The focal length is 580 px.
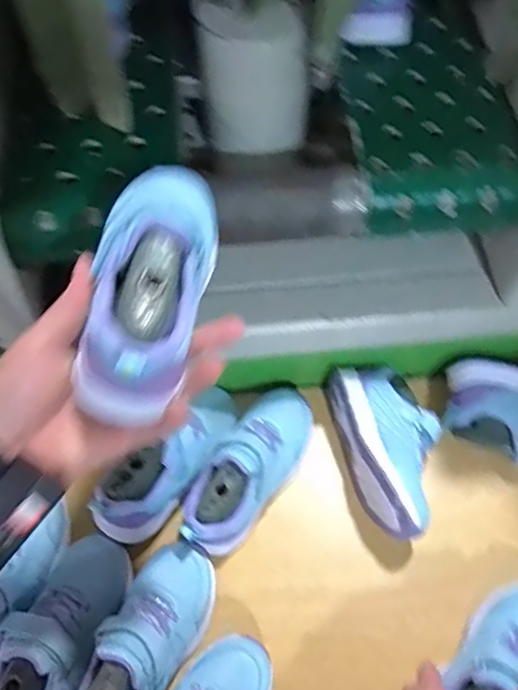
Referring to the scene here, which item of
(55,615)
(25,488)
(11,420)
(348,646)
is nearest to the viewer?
(25,488)

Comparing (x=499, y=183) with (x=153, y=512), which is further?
(x=153, y=512)

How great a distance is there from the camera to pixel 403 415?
57.8cm

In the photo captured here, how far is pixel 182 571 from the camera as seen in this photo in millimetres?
518

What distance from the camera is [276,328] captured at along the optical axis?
1.764 ft

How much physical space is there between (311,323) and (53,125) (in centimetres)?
27.6

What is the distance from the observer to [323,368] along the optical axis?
2.032 feet

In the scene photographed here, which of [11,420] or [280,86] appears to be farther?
[280,86]

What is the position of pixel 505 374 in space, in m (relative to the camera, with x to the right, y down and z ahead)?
(0.253, 0.030, 0.596)

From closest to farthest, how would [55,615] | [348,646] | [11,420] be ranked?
[11,420], [55,615], [348,646]

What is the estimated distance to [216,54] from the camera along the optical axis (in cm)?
48.7

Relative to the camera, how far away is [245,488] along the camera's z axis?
52.6 cm

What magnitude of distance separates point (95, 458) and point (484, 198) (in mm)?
361

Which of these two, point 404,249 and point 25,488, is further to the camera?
point 404,249

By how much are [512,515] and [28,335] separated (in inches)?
19.39

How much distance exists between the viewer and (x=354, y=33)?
20.13 inches

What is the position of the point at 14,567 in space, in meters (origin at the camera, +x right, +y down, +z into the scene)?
(-0.212, 0.192, 0.497)

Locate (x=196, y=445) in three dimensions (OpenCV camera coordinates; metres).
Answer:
(-0.061, 0.098, 0.566)

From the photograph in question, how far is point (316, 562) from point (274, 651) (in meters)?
0.091

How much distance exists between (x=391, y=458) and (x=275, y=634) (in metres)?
0.198

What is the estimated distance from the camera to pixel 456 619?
0.535m

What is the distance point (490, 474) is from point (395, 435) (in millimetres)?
124

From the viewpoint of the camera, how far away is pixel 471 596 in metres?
0.542
